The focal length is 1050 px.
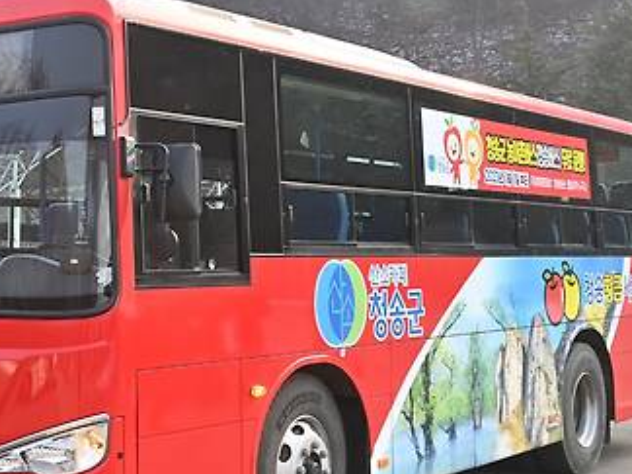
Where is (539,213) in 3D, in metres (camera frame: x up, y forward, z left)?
(0.18, 8.30, -1.70)

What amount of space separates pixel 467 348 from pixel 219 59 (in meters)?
2.90

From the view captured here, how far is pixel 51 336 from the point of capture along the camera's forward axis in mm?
4445

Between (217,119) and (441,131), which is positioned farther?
(441,131)

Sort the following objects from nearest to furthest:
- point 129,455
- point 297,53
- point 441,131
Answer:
point 129,455, point 297,53, point 441,131

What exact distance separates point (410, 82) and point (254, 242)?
2.07 metres

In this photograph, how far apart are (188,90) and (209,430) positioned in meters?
1.64

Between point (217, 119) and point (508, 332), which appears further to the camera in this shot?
point (508, 332)

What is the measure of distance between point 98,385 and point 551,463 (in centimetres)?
515

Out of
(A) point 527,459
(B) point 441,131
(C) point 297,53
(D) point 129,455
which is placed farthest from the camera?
(A) point 527,459

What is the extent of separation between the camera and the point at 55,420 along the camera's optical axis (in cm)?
439

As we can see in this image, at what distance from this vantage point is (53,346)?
4.43 meters

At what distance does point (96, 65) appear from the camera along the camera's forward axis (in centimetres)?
464

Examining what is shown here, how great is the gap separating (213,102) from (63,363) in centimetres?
157

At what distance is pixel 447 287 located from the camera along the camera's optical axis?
22.9 feet

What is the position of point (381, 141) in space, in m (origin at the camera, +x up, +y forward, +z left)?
(0.58, 6.51, -0.39)

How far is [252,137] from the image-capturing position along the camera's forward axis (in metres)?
5.43

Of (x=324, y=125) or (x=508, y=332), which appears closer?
(x=324, y=125)

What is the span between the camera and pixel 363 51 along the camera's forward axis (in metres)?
6.76

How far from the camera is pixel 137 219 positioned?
4652 mm

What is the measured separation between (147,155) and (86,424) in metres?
1.23

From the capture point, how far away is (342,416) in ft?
19.8

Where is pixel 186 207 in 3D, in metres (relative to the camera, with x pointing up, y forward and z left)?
(0.13, 4.60, 0.57)
